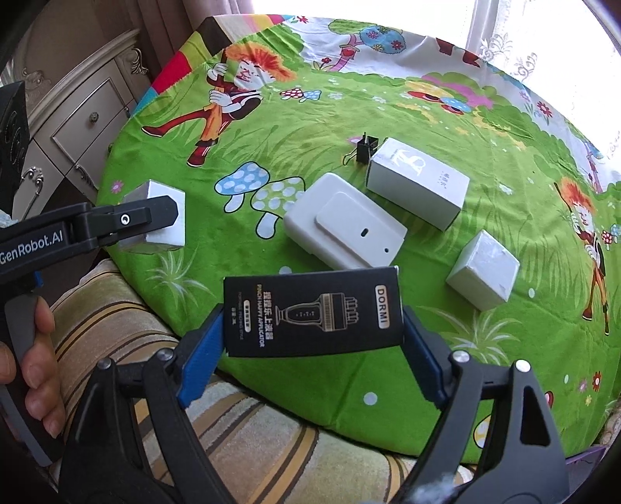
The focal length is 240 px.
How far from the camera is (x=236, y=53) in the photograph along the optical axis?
0.284 metres

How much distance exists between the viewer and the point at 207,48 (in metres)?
0.253

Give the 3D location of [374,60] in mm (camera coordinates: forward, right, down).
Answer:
(360, 118, -356)

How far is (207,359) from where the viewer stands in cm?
8.0

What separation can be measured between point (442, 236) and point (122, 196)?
326 mm

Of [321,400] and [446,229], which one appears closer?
[321,400]

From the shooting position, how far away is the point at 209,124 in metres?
0.271

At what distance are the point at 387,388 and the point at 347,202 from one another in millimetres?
139

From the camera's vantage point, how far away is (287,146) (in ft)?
0.801

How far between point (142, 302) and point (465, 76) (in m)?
0.616

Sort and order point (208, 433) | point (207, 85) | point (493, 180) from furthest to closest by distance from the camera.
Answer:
point (207, 85) → point (493, 180) → point (208, 433)

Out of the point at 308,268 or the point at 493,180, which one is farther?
the point at 493,180

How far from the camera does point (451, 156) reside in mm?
233

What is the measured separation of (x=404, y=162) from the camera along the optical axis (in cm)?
17.9

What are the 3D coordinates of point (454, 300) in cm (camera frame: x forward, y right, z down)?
(16.0, 11.0, 4.7)

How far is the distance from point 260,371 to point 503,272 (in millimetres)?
188

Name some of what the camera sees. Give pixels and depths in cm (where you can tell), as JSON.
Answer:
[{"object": "black DORMI box", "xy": [314, 312], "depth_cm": 10.1}, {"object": "flat white case", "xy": [346, 229], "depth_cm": 16.8}, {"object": "long white box", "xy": [419, 182], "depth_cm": 16.9}, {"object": "cream drawer cabinet", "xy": [78, 128]}, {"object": "striped cushion", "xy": [233, 446]}, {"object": "black binder clip", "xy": [365, 149], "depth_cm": 21.2}]

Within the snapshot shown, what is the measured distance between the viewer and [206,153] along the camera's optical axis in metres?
0.252
